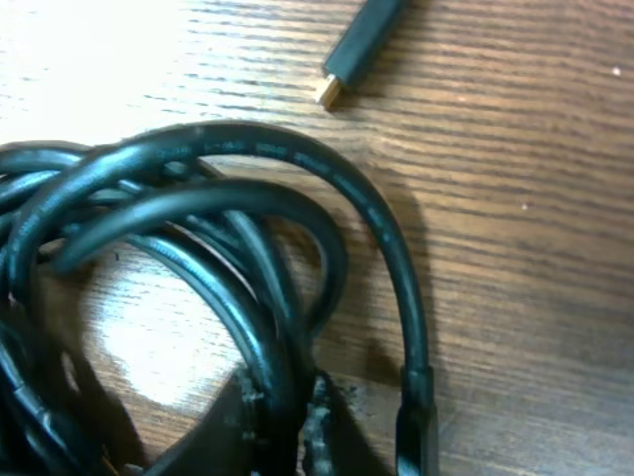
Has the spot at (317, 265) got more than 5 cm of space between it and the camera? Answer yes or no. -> yes
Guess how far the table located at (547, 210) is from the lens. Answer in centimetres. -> 10.1
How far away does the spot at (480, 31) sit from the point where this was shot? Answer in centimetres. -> 9.7
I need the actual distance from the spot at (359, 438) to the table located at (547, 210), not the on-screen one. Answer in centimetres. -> 6.8
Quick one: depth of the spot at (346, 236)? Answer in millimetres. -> 106
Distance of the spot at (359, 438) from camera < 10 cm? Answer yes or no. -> yes
